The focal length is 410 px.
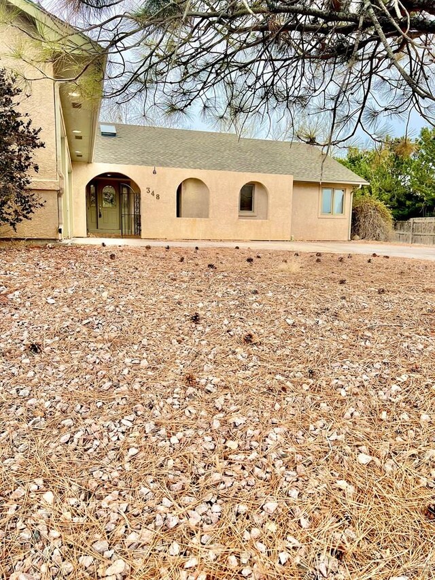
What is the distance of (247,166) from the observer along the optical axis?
17.6 m

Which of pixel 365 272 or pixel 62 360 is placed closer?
pixel 62 360

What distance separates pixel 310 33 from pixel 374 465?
4.41 metres

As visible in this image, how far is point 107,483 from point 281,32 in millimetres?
4301

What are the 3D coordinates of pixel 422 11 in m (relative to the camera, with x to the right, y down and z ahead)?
(2.03, -2.75, 4.06)

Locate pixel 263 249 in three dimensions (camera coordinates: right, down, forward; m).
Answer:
(1.11, -0.97, 9.93)

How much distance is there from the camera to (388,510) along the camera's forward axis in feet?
5.82

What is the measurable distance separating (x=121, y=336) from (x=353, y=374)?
1738 millimetres

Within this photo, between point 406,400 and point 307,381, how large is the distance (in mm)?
592

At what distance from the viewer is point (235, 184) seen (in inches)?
645

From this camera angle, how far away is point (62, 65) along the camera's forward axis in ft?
16.3

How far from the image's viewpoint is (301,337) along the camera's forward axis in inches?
129

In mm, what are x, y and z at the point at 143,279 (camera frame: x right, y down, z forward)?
(-871, -120, 4848)

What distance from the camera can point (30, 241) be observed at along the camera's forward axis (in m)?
7.63

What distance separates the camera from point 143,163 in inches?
610

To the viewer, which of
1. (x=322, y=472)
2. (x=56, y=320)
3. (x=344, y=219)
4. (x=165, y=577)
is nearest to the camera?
(x=165, y=577)

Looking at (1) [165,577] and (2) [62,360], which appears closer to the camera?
(1) [165,577]

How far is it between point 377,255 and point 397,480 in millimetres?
8339

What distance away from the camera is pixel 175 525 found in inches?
65.8

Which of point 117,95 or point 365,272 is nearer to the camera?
point 117,95

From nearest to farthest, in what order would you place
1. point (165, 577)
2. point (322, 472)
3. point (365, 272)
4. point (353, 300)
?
point (165, 577) < point (322, 472) < point (353, 300) < point (365, 272)

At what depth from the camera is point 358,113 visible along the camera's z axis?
464 centimetres

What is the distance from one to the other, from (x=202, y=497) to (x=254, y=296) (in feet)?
8.68
